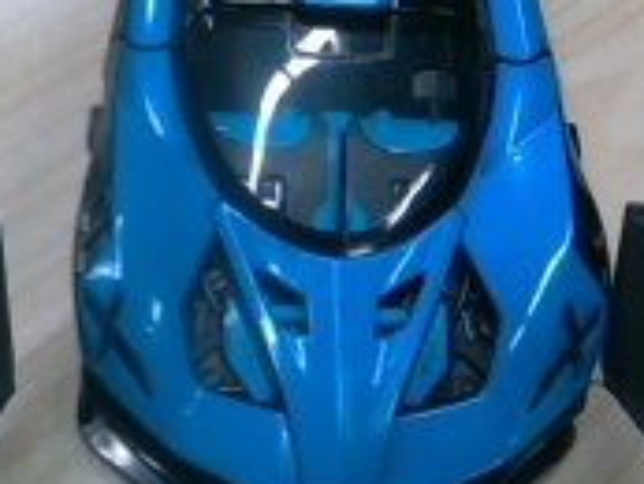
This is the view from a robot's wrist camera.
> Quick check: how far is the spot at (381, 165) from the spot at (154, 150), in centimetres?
3.0
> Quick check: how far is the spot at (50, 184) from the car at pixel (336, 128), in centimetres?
5.0
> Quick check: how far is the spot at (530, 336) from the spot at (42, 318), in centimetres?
6.9
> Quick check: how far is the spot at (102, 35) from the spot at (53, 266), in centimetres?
4.6
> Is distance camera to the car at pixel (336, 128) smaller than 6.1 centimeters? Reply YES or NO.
NO
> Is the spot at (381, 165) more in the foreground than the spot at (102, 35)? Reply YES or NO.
YES
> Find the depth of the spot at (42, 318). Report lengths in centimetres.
11.8
